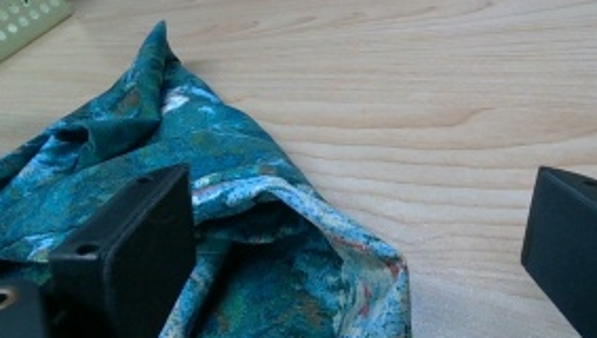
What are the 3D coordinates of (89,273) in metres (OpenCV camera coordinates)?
(-0.029, 0.014, 0.064)

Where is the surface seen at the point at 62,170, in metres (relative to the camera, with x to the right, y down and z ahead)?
(-0.109, 0.001, 0.214)

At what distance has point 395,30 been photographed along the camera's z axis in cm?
26.8

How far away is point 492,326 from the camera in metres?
0.13

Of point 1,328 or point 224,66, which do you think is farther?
point 224,66

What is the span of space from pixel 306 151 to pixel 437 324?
10.3cm

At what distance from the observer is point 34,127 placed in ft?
1.11

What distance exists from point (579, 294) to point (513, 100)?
0.421 ft

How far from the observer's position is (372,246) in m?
0.10

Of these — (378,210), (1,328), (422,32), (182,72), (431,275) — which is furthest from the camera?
(182,72)

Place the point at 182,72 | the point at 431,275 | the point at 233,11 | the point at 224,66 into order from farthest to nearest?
1. the point at 233,11
2. the point at 224,66
3. the point at 182,72
4. the point at 431,275

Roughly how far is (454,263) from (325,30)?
198 mm

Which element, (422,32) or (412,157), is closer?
(412,157)

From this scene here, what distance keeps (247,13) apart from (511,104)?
24.2 centimetres

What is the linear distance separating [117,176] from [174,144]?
0.03m

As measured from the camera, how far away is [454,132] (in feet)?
0.62

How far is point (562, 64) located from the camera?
19.6 centimetres

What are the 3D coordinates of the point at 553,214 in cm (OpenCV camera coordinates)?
(5.0, 0.9, 8.7)

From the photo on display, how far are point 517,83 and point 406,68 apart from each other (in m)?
0.06

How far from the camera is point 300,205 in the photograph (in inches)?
4.30

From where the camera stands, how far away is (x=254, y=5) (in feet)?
1.24

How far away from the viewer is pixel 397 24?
27.3cm

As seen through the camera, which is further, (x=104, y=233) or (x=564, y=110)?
(x=564, y=110)
